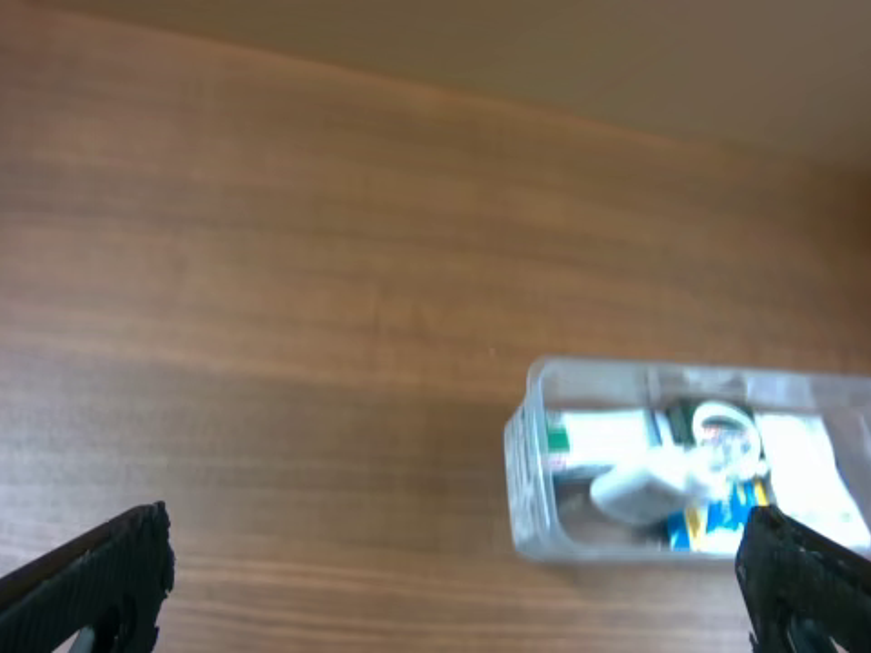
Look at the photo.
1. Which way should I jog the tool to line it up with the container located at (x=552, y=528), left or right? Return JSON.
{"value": "right"}
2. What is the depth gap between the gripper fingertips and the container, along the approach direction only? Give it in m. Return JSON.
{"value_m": 0.208}
